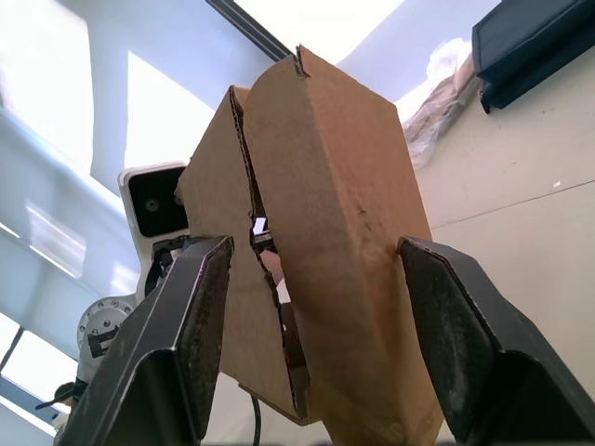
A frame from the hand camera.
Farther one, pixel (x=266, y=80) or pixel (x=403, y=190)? Pixel (x=403, y=190)
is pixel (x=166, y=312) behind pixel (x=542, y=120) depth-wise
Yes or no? No
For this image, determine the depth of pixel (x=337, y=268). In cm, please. 9.1 cm
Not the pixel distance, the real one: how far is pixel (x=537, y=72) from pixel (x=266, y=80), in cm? 43.0 cm
